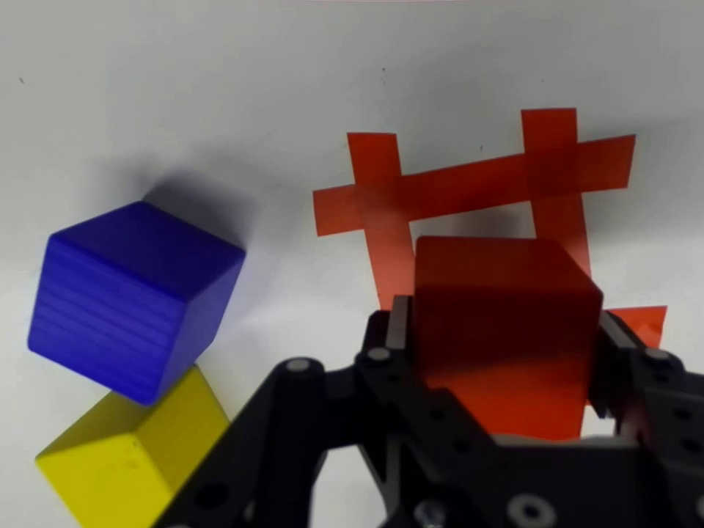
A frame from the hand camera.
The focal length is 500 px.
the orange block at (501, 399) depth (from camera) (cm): 14.2
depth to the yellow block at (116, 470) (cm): 20.3
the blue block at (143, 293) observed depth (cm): 17.2
